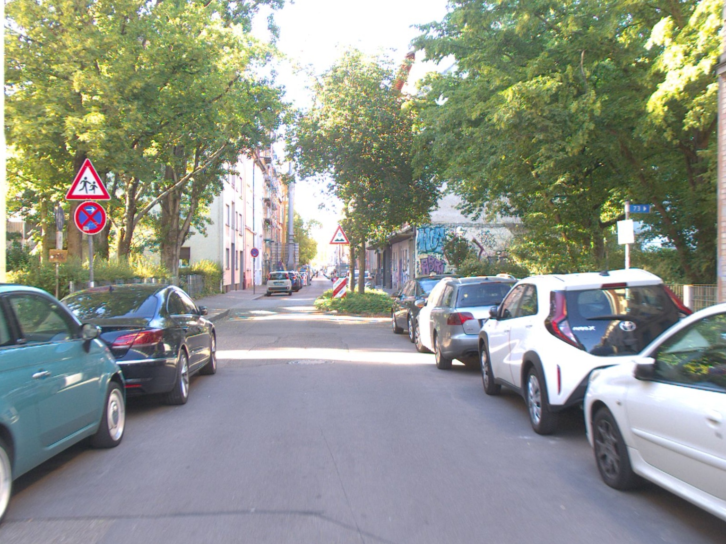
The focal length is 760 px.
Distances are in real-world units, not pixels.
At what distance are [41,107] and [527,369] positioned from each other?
14991 mm

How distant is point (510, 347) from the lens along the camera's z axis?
8809mm

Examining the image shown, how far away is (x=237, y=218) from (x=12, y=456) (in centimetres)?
5284

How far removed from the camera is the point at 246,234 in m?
61.9

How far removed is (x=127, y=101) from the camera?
18.5 meters

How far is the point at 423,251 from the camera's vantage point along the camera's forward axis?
4680 centimetres

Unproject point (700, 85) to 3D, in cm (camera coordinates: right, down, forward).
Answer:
(658, -347, 1505)

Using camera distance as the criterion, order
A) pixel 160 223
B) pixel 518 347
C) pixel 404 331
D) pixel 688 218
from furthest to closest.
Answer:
pixel 160 223 → pixel 404 331 → pixel 688 218 → pixel 518 347

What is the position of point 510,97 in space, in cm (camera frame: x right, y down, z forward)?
(269, -303, 1398)

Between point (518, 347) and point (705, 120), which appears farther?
point (705, 120)

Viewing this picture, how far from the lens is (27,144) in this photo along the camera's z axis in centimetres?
1675

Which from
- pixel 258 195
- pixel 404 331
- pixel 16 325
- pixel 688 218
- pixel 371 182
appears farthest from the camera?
pixel 258 195

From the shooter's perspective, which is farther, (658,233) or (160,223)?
(160,223)

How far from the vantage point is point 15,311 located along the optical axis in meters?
5.21

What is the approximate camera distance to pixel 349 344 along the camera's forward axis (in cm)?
1657

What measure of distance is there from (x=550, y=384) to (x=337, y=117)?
879 inches

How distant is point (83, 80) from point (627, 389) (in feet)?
48.9

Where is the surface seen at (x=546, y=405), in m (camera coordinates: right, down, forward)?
(1.73, 1.20, 7.26)

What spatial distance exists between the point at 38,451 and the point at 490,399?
5.72 m

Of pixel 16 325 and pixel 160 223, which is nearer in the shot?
pixel 16 325

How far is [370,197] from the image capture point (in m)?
29.2

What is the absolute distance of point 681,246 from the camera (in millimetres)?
17056

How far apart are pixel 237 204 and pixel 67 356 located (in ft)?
170
